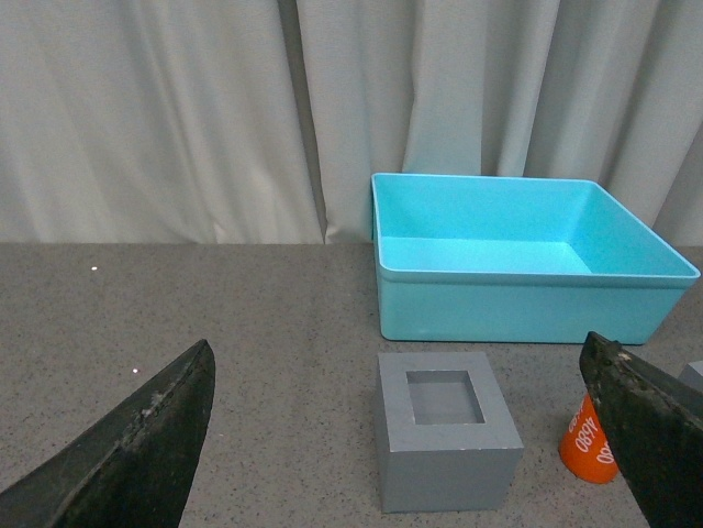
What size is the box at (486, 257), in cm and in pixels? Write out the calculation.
Physical size ≈ 32.3 cm
Opposite edges: (376, 256), (686, 261)
Apparent size = √((686 - 376)² + (261 - 256)²) = 310 px
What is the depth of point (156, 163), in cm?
58.3
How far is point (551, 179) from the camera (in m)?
0.619
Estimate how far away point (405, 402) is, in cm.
31.6
